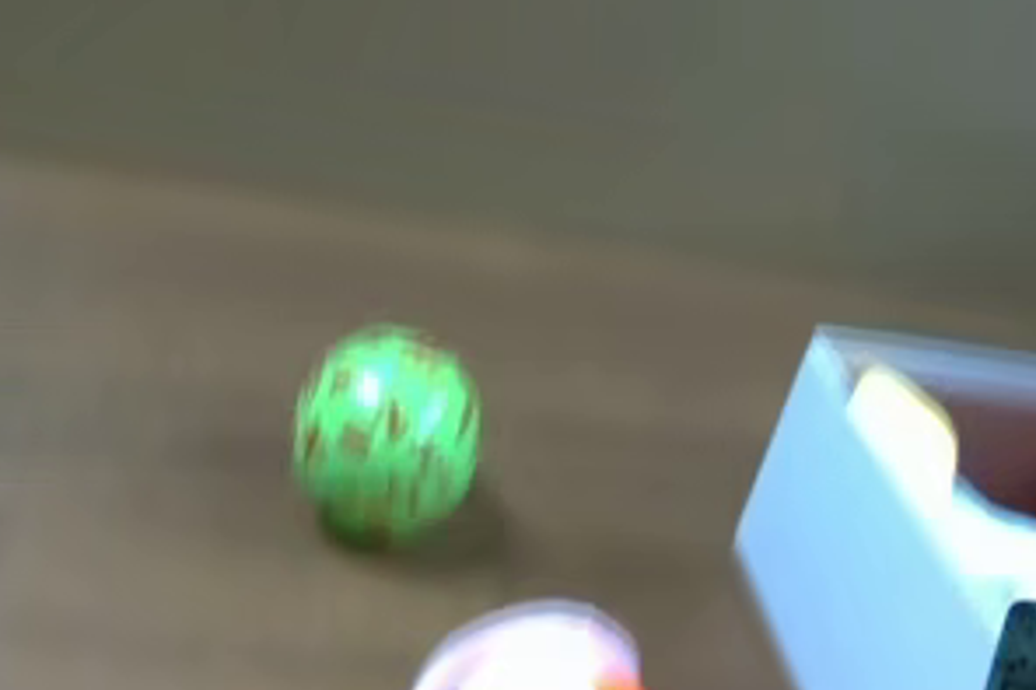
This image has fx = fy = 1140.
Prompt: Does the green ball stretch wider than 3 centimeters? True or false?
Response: true

